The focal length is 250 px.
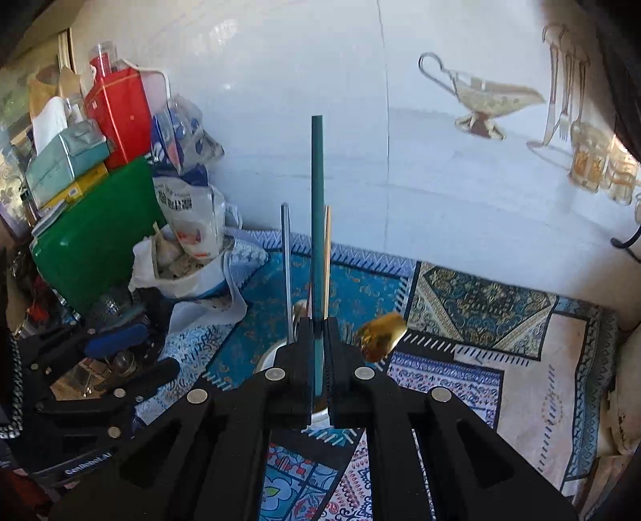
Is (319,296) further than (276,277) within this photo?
No

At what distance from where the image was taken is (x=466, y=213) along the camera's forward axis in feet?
0.812

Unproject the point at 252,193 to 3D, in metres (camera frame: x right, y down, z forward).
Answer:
(-0.100, -0.117, 0.384)

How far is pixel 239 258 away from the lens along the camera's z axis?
0.339 m

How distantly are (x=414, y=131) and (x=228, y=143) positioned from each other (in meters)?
0.265

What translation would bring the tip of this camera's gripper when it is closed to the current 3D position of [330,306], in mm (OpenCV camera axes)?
(25, 27, 246)

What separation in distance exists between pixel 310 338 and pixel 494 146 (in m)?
0.252

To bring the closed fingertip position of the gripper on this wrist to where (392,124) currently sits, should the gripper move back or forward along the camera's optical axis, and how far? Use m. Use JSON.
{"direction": "forward", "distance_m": 0.091}

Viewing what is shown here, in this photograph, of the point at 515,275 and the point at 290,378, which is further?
the point at 515,275

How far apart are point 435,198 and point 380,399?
256mm

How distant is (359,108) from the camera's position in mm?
223

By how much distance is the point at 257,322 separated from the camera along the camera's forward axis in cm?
36.9

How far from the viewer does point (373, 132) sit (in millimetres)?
236

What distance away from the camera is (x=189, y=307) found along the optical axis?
12.70 inches

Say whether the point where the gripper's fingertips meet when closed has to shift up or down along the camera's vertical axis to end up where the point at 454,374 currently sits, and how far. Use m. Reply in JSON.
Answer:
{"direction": "down", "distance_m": 0.108}

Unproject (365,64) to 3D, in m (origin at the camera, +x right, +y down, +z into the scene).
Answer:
(0.052, -0.202, 0.183)

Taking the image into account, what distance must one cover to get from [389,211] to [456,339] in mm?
206

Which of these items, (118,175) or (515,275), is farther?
(118,175)

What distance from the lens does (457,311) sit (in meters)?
0.315

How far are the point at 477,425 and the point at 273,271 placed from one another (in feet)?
1.310

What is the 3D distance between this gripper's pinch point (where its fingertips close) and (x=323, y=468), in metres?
0.209

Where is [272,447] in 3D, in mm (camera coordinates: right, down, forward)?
(-49, 217, 233)

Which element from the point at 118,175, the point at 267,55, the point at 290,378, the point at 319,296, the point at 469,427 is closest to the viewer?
the point at 469,427

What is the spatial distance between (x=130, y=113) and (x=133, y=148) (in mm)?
73

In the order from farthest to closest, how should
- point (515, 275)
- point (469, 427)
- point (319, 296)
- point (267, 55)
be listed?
point (515, 275) > point (267, 55) > point (319, 296) > point (469, 427)

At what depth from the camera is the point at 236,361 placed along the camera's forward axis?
323 millimetres

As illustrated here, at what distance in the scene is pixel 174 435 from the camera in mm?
52
